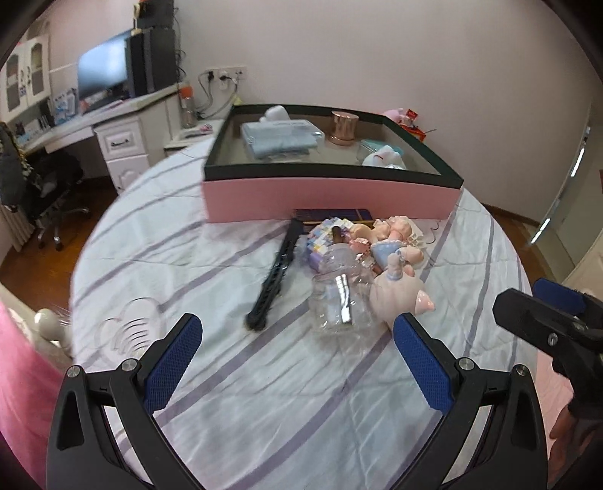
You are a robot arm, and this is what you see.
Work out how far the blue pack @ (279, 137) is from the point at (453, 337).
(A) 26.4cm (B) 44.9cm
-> A
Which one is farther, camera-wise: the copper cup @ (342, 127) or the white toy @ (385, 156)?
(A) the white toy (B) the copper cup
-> B
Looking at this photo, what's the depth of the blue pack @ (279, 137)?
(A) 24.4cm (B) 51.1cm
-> A
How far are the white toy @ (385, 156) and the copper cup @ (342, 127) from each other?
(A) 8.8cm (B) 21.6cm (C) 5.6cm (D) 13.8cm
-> D
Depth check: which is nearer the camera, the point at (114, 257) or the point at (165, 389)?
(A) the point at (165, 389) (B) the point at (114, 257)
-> A
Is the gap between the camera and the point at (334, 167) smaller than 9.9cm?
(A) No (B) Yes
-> A
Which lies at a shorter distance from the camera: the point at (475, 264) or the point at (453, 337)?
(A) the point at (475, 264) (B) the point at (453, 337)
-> B
